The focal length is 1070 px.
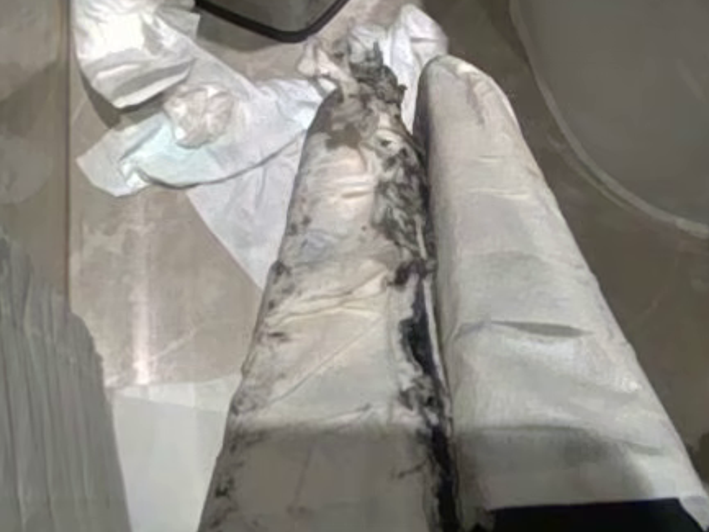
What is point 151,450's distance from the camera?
2.308ft

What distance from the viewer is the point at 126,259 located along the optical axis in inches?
29.68

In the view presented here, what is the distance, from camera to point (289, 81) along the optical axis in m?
0.777

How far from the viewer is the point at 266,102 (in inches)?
30.24
